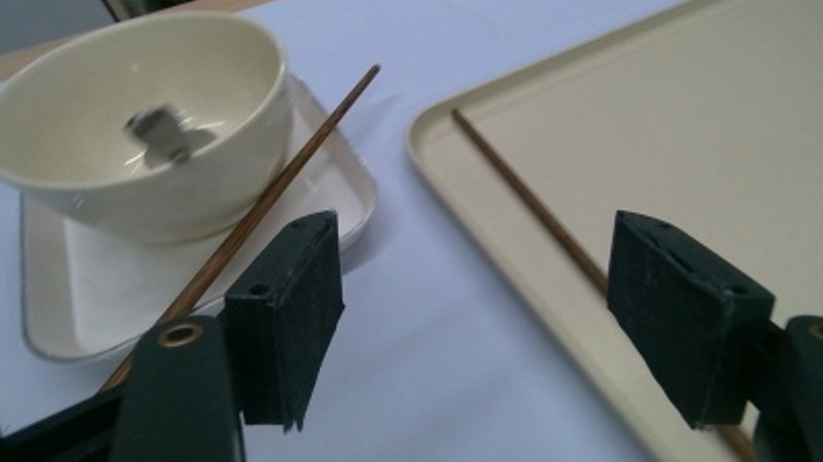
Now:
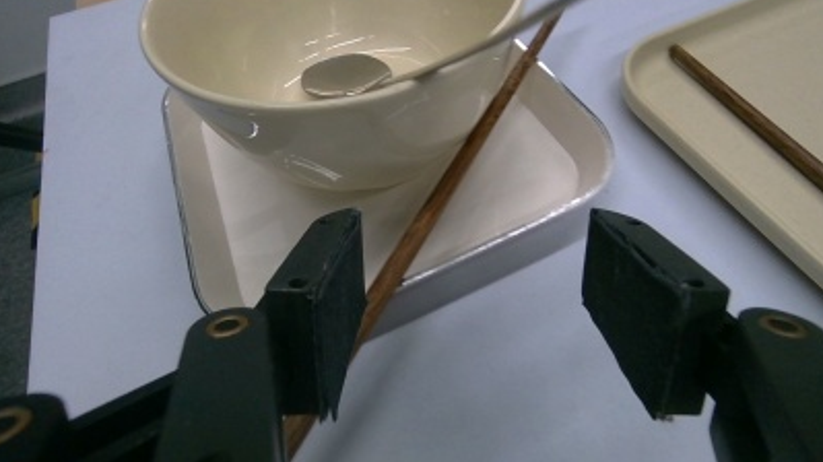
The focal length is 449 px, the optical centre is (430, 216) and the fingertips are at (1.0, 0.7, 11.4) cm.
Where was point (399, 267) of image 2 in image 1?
[189, 299]
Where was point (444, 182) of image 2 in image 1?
[237, 230]
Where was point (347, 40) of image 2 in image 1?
[179, 121]
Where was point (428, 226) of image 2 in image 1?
[217, 265]
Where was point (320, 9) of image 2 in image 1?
[148, 102]
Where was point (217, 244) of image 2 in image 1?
[59, 297]
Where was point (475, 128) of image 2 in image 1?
[269, 187]
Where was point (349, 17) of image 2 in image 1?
[173, 105]
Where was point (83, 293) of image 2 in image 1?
out of view
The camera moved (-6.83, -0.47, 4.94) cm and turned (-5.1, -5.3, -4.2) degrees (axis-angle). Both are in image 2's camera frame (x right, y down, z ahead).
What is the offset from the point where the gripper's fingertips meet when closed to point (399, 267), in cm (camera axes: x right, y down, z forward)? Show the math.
In image 1: (189, 299)
Lens distortion: small
Corrected for the turn = (189, 299) rotated by (5.1, 5.3, 4.2) degrees = (239, 240)
Shift in x = 239 - 399 = -160 px
Pixels from centre = 239 - 430 = -191 px
Depth = (focal length * move right - pixels from centre * move ahead) / shift = (449 * (-6.83) - (-191) * 4.94) / (-160) = (-3066.67 - (-943.54)) / (-160) = -2123.13 / (-160) = 13.3 cm
Right of the camera = (x - centre x) * depth / focal length = (399 - 430) * 13.3 / 449 = -0.9 cm
Down from the camera = (y - centre y) * depth / focal length = (267 - 216) * 13.3 / 449 = 1.5 cm
From the fingertips = (right, down, depth) - fingertips = (-0.9, 1.5, 13.3) - (1.0, 0.7, 11.4) = (-1.9, 0.8, 1.9) cm
Would closing now pinch that exact spot? no
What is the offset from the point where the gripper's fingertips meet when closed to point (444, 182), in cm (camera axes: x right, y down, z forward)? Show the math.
In image 1: (237, 230)
Lens distortion: small
Corrected for the turn = (237, 230) rotated by (5.1, 5.3, 4.2) degrees = (285, 178)
Shift in x = 285 - 444 = -159 px
Pixels from centre = 285 - 430 = -145 px
Depth = (focal length * move right - pixels from centre * move ahead) / shift = (449 * (-6.83) - (-145) * 4.94) / (-159) = (-3066.67 - (-716.3)) / (-159) = -2350.37 / (-159) = 14.8 cm
Right of the camera = (x - centre x) * depth / focal length = (444 - 430) * 14.8 / 449 = 0.5 cm
Down from the camera = (y - centre y) * depth / focal length = (182 - 216) * 14.8 / 449 = -1.1 cm
From the fingertips = (right, down, depth) - fingertips = (0.5, -1.1, 14.8) - (1.0, 0.7, 11.4) = (-0.5, -1.8, 3.4) cm
Would closing now pinch that exact spot? no
